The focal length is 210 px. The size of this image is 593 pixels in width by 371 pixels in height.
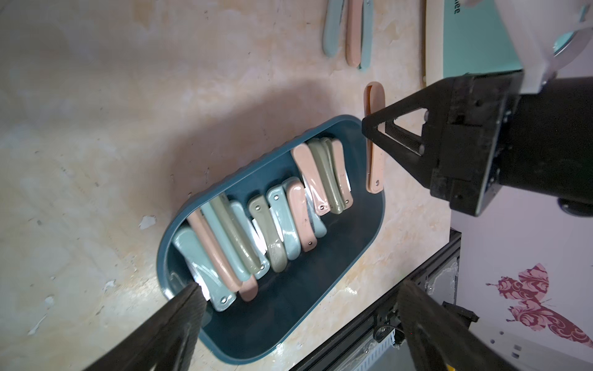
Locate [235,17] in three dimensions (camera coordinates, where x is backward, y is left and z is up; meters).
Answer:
(-0.205, 0.062, 0.151)

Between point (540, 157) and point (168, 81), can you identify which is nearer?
point (540, 157)

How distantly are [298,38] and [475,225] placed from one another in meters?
0.712

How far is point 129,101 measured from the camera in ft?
0.557

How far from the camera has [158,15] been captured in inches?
6.80

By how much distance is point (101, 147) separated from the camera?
164 mm

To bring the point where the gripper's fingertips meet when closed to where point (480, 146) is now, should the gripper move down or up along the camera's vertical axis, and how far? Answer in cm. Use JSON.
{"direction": "up", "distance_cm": 6.7}

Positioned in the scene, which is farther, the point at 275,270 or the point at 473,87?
the point at 275,270

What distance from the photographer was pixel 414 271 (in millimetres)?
501

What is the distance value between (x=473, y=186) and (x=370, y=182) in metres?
0.108

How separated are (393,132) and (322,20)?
176 mm

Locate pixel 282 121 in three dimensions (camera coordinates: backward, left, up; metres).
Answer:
(-0.249, 0.018, 0.066)

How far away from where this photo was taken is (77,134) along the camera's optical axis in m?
0.156

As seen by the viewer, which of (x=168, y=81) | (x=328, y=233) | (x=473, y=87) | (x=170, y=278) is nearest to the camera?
(x=473, y=87)

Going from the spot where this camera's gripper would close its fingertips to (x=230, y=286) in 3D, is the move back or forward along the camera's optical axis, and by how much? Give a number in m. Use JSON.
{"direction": "forward", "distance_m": 0.113}

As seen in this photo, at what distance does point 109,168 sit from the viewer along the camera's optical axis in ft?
0.553

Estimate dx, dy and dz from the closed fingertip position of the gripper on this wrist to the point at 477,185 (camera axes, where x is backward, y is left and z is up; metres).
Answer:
(-0.014, -0.095, 0.048)

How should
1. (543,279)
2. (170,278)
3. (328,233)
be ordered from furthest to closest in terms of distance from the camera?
(543,279)
(328,233)
(170,278)

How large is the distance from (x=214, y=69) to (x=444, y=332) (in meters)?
0.236

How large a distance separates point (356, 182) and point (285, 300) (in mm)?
169

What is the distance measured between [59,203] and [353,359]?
1.558 ft

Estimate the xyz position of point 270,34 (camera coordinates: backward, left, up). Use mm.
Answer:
(-227, 30, 150)

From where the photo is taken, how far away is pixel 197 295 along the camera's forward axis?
100 mm

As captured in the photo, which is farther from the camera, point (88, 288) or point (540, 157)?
point (88, 288)

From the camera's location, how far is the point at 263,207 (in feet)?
0.779

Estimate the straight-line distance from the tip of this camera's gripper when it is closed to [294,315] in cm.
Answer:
15.4

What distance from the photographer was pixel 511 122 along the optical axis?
109 millimetres
